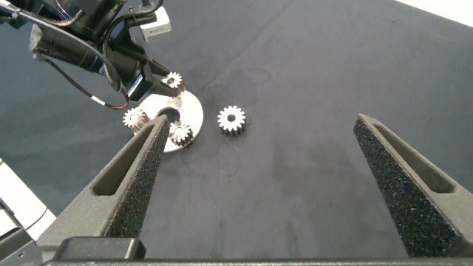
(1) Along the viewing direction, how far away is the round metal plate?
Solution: 0.477 m
